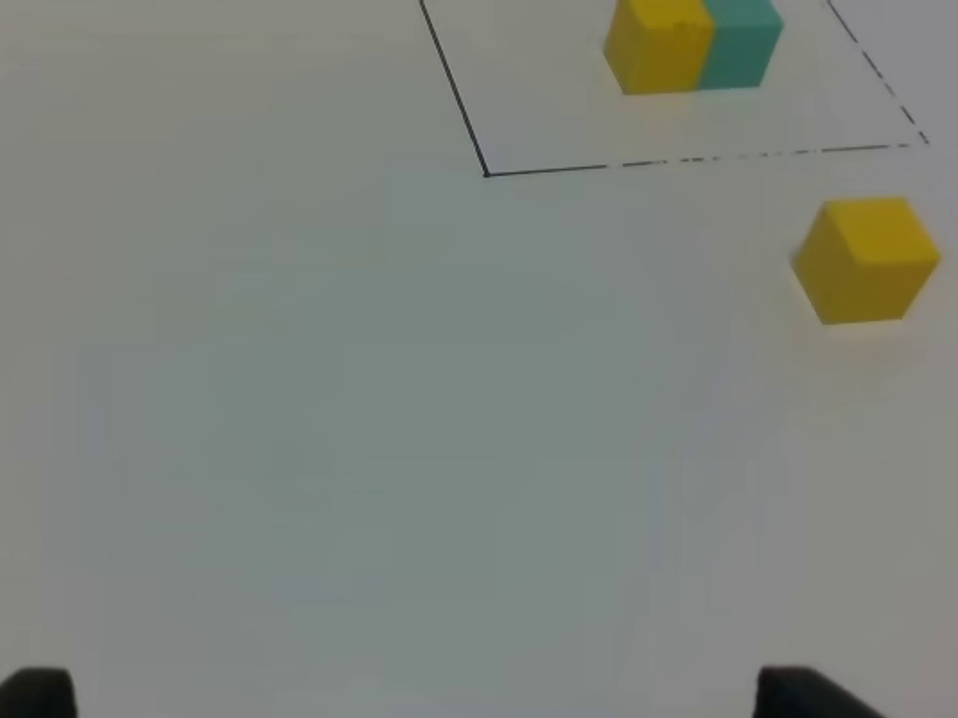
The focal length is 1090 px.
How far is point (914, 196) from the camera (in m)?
0.525
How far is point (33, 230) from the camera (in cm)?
47.7
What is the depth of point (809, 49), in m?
0.593
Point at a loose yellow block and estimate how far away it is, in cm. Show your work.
Pixel: (865, 261)
Endpoints: (861, 197), (871, 321)
Size in pixels = sqrt((871 - 861)^2 + (321 - 197)^2) = 124 px
Actual size: about 5.3 cm
Distance from the camera = focal length * actual size / size in pixels = 1090 * 5.3 / 124 = 46.6 cm
